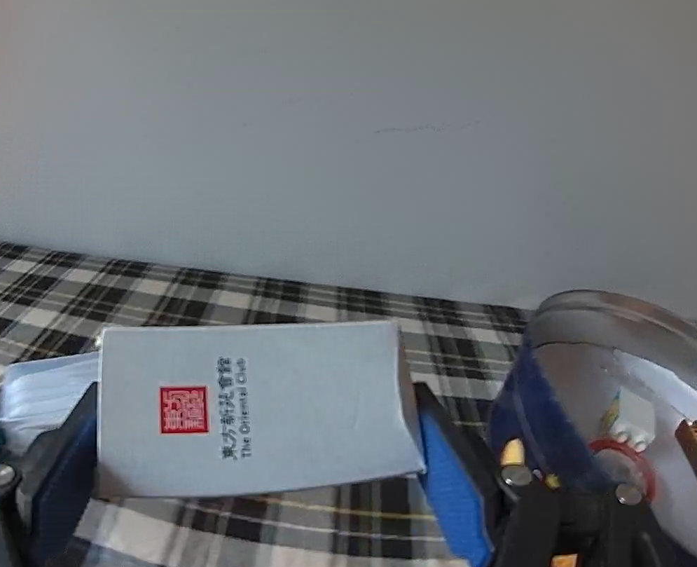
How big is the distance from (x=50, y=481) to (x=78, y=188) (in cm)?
35.2

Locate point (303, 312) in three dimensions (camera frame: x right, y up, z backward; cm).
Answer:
(-3.4, -2.3, -33.0)

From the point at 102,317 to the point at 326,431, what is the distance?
249mm

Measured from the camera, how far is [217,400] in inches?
3.49

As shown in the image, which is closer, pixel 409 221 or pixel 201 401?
pixel 201 401

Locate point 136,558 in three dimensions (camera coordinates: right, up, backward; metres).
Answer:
(-0.080, -0.114, -0.133)

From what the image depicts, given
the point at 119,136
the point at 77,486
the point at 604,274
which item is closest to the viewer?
the point at 77,486

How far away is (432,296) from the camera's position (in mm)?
394

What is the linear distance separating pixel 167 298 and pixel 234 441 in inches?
10.05

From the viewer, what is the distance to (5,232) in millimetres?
337

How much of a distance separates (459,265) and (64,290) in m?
0.342

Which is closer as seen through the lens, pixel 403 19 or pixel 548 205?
pixel 403 19

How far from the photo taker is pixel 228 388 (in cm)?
9.0

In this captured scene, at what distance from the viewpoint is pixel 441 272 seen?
15.15 inches

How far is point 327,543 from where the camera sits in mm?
164

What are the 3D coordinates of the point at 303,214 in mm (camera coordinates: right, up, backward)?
(-37, 57, -355)

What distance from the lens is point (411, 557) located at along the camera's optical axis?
163 mm

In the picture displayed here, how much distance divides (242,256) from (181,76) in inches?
6.48

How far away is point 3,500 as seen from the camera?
1.96 inches

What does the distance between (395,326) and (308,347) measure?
2.4 cm

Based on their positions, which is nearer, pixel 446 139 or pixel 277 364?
pixel 277 364

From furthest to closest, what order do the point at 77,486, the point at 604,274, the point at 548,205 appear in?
the point at 604,274 → the point at 548,205 → the point at 77,486

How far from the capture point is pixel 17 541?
45 mm
